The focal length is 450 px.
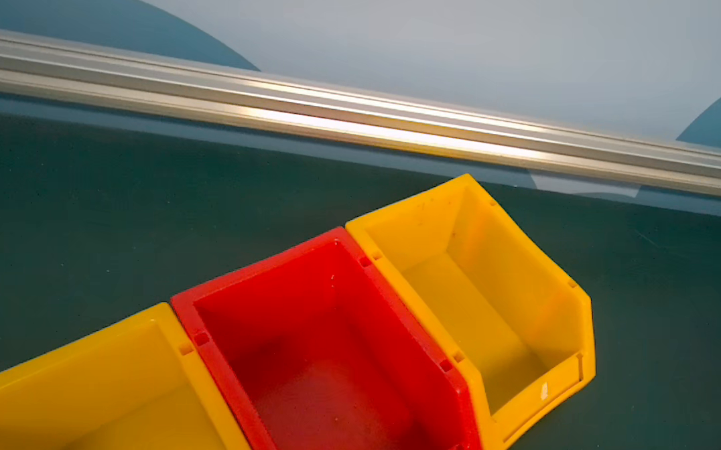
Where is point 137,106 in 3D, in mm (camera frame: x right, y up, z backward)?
(-171, 81, -406)

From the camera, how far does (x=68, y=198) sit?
0.422 metres

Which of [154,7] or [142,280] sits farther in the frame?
[154,7]

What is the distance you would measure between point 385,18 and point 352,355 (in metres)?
0.255

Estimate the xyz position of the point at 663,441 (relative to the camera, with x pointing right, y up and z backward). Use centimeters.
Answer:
(24.3, -16.1, -30.7)

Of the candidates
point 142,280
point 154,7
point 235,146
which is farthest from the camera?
point 235,146

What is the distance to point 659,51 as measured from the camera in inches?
15.26

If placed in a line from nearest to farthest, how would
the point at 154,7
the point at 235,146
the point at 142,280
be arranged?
the point at 142,280 < the point at 154,7 < the point at 235,146

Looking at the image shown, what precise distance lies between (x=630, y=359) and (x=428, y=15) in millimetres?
321

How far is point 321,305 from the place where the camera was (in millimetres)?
352

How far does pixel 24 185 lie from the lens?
0.427 meters

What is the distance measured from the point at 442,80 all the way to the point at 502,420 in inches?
11.26

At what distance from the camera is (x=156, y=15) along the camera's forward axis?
0.416 metres

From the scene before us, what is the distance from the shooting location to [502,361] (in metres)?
0.338

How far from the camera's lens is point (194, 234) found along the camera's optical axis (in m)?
0.407

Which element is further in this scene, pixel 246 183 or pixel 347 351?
pixel 246 183

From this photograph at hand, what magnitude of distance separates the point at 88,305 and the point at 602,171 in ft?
1.472

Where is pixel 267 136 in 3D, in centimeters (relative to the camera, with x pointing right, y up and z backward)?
(-8.6, 7.5, -47.8)

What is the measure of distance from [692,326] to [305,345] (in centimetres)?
35.9

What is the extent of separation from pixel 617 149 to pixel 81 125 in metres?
0.498

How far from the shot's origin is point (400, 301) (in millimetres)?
281

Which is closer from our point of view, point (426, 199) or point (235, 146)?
point (426, 199)

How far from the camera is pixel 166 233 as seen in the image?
0.406 m
